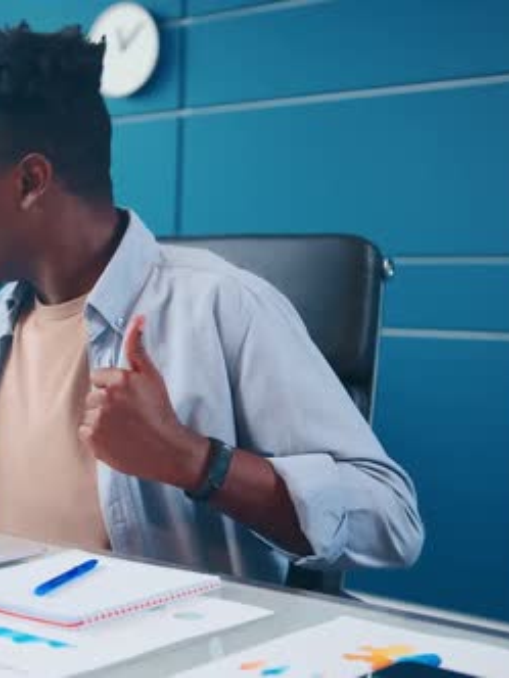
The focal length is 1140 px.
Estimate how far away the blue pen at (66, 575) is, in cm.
95.5
